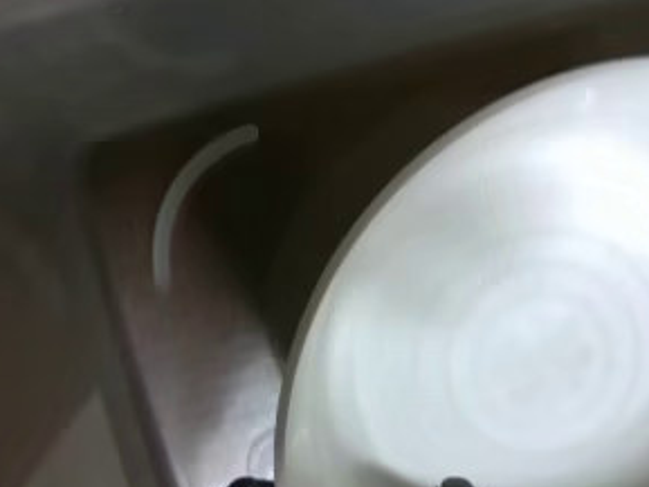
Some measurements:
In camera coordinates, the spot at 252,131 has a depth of 152 millimetres.
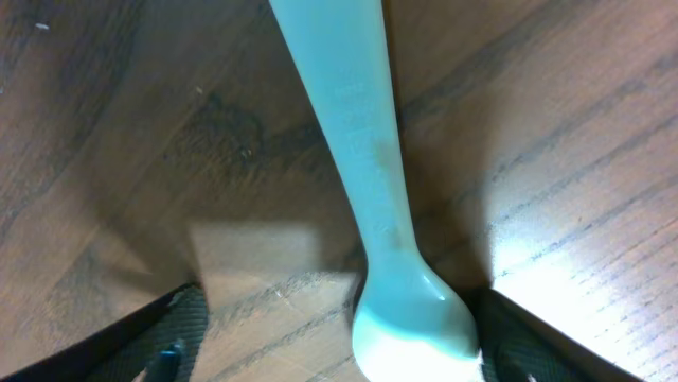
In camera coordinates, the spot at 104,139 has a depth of 77 millimetres.
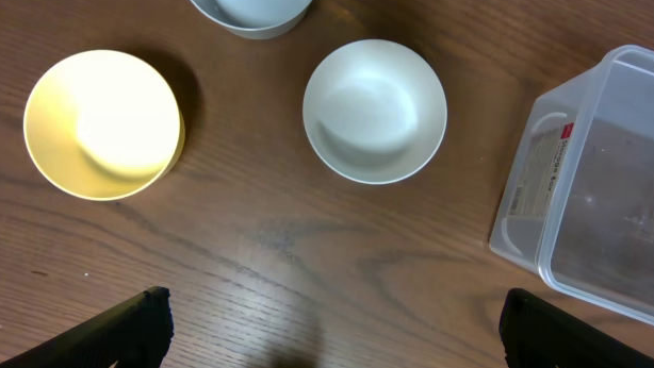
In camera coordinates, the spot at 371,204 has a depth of 327 millimetres.
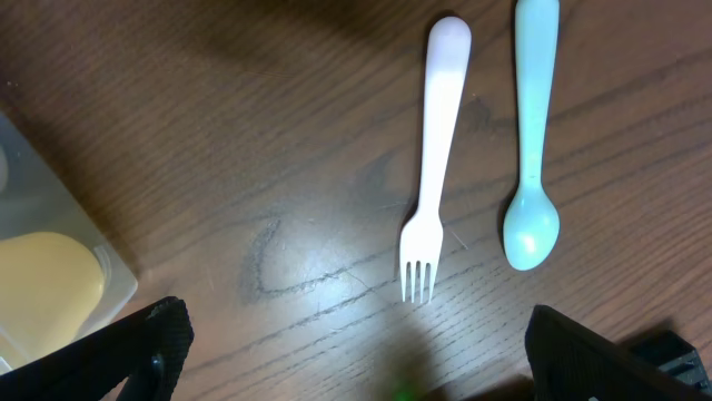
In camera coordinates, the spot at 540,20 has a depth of 180 millimetres.
